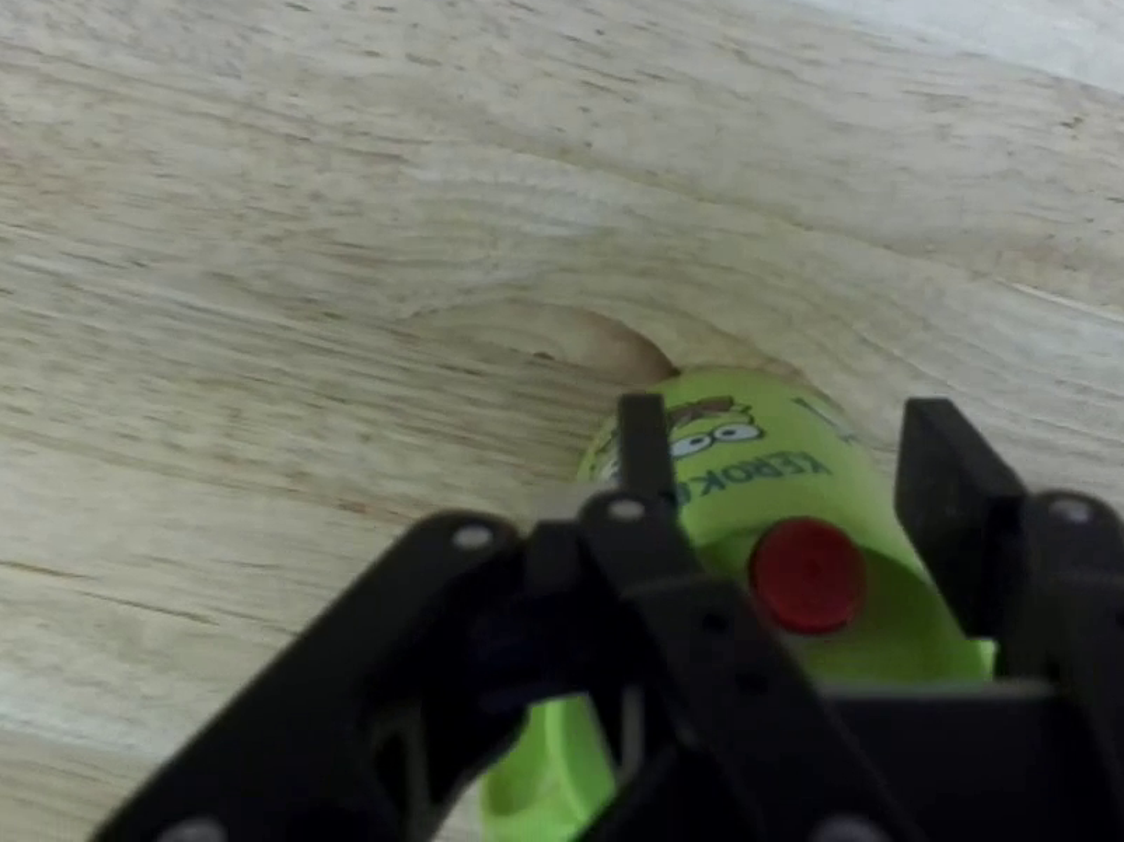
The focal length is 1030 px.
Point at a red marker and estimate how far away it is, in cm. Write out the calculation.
Location: (810, 577)
Endpoints: (807, 517), (807, 635)
Apparent size = 635 - 517 = 118 px
True size: about 1.8 cm
Depth = focal length * true size / apparent size = 1030 * 1.8 / 118 = 15.7 cm
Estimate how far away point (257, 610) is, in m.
0.29
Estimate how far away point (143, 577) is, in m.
0.29
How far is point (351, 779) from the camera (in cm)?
8.5
